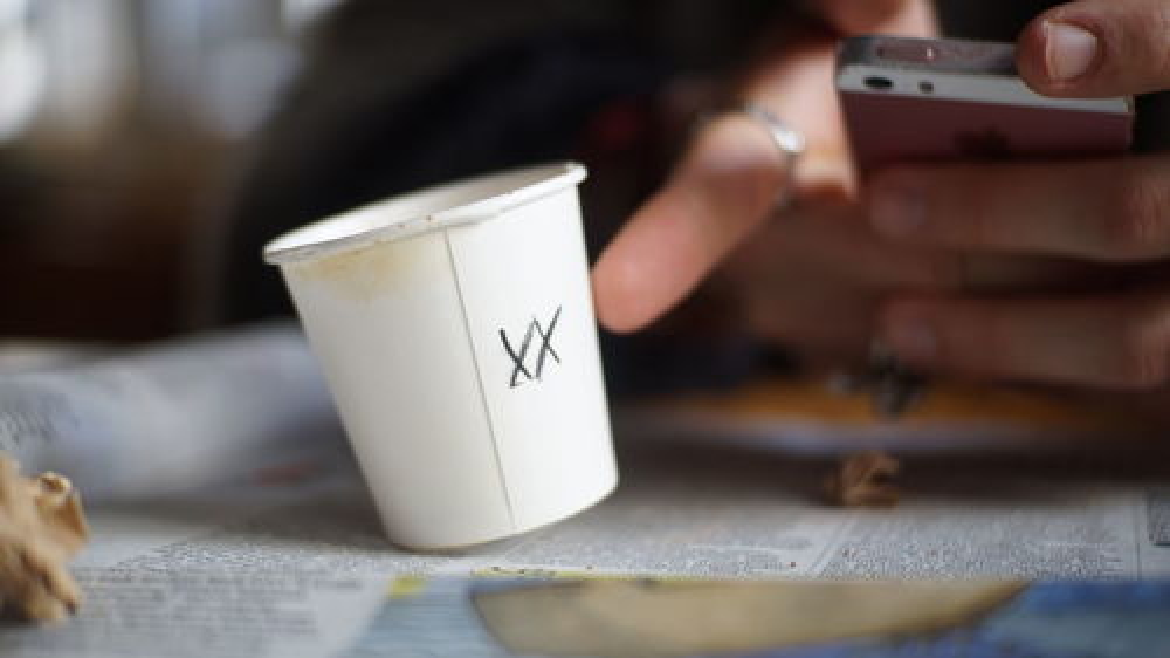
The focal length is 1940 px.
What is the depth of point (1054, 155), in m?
0.409
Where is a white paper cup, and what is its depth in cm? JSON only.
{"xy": [462, 352], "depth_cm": 35.2}
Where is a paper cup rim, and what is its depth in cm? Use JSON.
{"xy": [422, 214], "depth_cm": 40.0}
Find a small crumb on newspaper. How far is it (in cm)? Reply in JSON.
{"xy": [864, 481], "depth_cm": 40.0}
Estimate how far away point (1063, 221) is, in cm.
40.4
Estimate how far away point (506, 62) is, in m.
0.558
